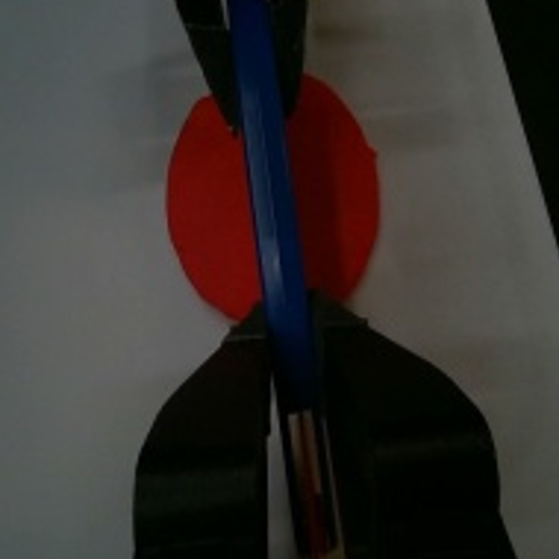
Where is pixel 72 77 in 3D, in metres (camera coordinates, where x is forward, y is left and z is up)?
(0.211, 0.097, 0.071)

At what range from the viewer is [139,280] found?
0.612 feet

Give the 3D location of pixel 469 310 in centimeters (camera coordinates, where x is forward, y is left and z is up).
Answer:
(18.3, -7.5, -0.9)

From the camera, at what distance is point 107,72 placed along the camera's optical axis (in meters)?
0.212

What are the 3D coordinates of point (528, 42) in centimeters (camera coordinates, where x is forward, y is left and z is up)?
(21.6, -12.0, 8.6)

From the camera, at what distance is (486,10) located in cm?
22.1

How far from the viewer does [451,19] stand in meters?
0.220

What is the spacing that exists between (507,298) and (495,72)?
0.084 metres

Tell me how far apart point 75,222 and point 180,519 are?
0.149 metres

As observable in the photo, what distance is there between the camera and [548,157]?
20.0 centimetres

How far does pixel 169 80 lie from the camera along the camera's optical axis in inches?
8.25

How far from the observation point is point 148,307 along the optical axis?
18.4 cm

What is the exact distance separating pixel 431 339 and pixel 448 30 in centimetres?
11.7

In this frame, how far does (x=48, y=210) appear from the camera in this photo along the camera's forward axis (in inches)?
7.67

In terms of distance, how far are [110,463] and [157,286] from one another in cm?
5.2

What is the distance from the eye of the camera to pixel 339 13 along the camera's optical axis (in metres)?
0.218

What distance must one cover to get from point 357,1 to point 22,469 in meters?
0.210

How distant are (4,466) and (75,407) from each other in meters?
0.029
